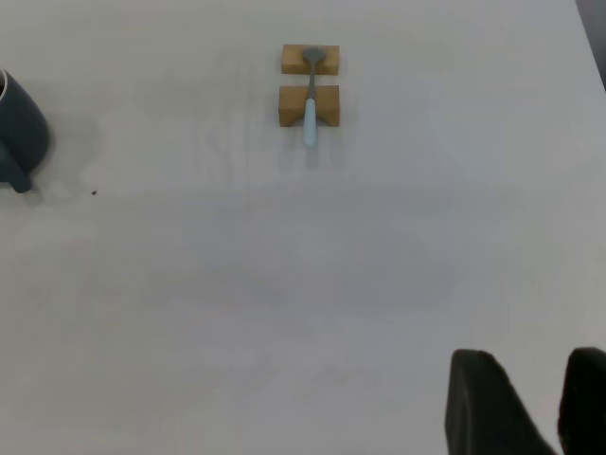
The spot at pixel 477,232 sits 20.6 inches from the camera.
The 3D distance between the spot at pixel 177,355 and the spoon at 310,104 comes to 10.5 inches.
In camera coordinates, the spoon at 310,104 has a depth of 22.1 inches.
The spot at pixel 491,136 sits 22.7 inches from the camera.
The distance separating the spot at pixel 84,354 and the spot at pixel 163,239 is roughly 4.7 inches.
The depth of the spot at pixel 84,354 is 18.7 inches.
